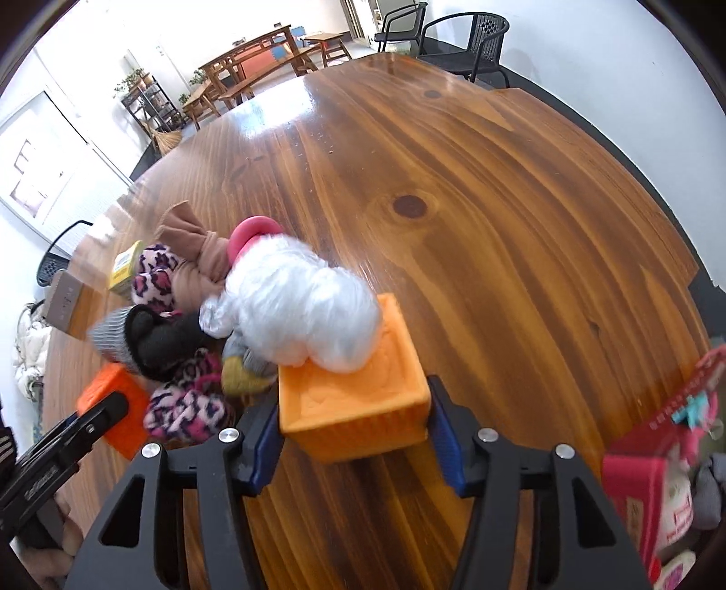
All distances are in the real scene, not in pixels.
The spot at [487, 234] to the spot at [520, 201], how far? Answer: 1.9 inches.
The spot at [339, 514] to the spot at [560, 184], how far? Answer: 11.7 inches.
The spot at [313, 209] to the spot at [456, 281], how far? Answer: 5.2 inches.
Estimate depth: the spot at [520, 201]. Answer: 7.1 inches.
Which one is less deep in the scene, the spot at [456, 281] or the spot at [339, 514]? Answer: The spot at [339, 514].
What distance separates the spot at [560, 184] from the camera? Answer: 7.0 inches.
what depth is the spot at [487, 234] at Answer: 6.9 inches.
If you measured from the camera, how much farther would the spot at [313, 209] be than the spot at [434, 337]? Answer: 2.6 inches.
